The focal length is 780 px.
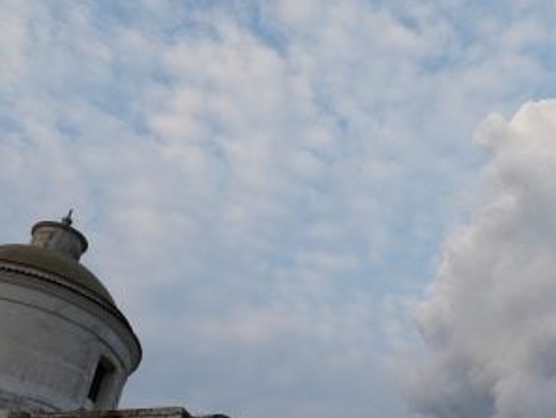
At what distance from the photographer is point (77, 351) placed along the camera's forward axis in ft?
70.5

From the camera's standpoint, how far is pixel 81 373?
2133 centimetres

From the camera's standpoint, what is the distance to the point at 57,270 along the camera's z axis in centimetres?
2219

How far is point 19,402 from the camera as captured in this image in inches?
784

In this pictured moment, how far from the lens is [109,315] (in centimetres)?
2225

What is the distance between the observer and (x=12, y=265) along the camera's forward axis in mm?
21658

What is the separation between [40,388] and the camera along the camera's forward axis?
20.5 meters

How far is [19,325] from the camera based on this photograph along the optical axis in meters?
21.0
